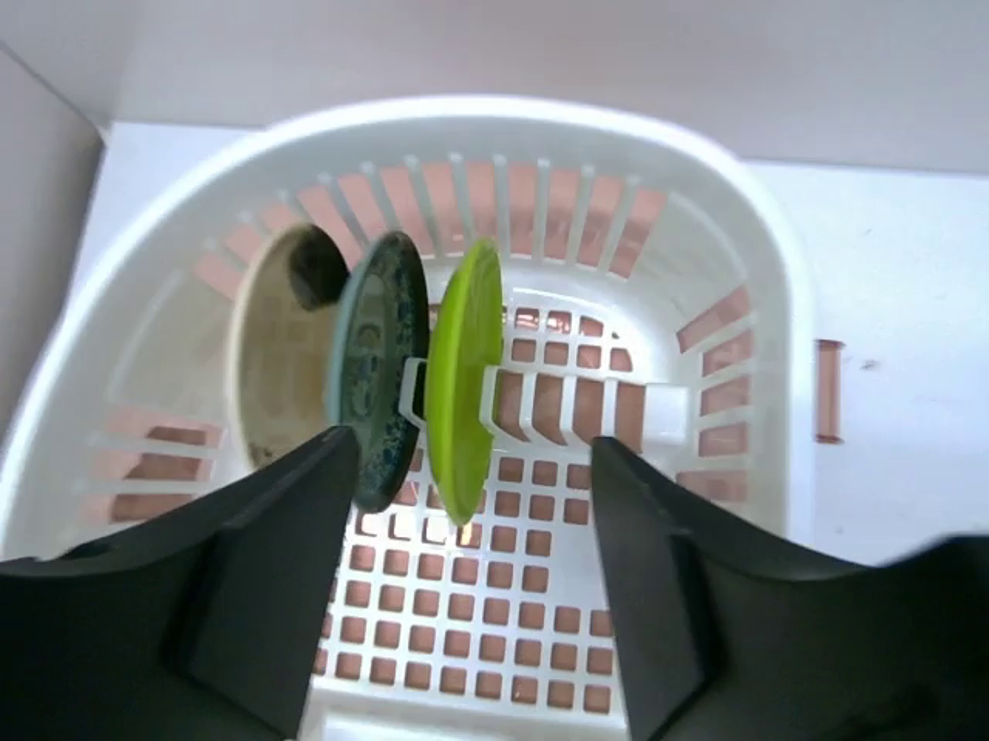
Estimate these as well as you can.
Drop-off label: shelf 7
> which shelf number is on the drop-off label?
The drop-off label says shelf 7.
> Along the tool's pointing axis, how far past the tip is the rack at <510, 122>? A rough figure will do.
around 18 cm
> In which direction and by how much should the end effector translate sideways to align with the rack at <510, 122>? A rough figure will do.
1 cm to the right
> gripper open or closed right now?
It's open.
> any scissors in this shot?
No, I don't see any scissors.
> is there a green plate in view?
Yes, a bright green one.
